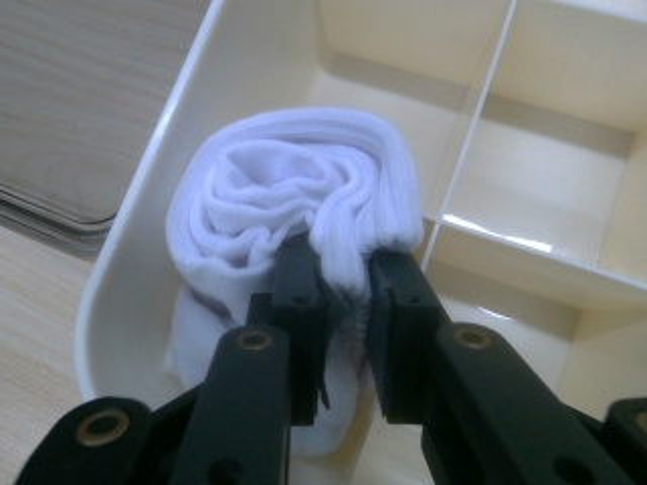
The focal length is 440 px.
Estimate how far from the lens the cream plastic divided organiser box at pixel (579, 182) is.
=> About 15.8 cm.
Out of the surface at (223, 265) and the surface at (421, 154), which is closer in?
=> Closer: the surface at (223, 265)
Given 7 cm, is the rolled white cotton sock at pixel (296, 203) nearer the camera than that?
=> no
